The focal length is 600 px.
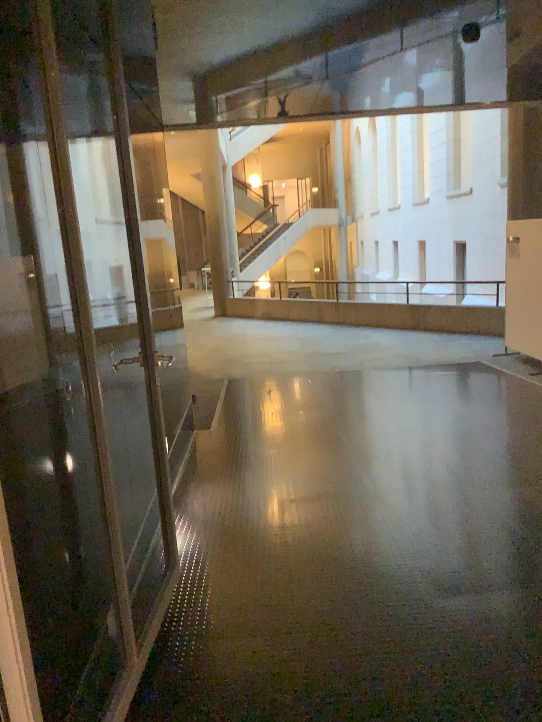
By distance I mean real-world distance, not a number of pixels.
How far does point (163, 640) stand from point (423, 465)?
7.56ft

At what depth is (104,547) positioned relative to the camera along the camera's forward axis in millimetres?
2162

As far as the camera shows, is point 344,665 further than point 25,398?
Yes

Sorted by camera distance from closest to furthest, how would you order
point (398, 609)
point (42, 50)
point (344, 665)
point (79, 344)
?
point (42, 50) → point (79, 344) → point (344, 665) → point (398, 609)

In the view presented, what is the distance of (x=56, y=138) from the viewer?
1.77 m

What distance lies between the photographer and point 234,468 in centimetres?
432

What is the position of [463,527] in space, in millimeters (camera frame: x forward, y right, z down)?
(3168, 1028, 929)

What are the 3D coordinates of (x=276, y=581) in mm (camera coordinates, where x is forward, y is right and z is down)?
(2779, 32, 1065)

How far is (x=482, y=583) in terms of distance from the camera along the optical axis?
2.64 metres

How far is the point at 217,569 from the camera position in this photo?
9.63 feet

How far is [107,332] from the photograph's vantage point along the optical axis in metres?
2.89

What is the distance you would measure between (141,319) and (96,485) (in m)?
0.82

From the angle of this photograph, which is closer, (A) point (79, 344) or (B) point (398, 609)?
(A) point (79, 344)

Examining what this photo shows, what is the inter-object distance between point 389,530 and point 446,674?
1.15 m

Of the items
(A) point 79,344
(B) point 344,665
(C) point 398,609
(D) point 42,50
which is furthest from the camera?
(C) point 398,609

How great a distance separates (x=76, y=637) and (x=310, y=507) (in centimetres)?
170

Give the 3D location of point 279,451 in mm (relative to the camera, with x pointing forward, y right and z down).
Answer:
(4609, 75, 761)

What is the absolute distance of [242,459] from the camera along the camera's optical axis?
176 inches

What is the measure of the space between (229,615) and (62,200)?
71.4 inches

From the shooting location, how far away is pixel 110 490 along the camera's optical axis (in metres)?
2.04

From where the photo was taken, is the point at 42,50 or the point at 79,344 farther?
the point at 79,344

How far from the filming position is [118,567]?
6.86 ft

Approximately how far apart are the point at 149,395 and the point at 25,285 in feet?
3.11
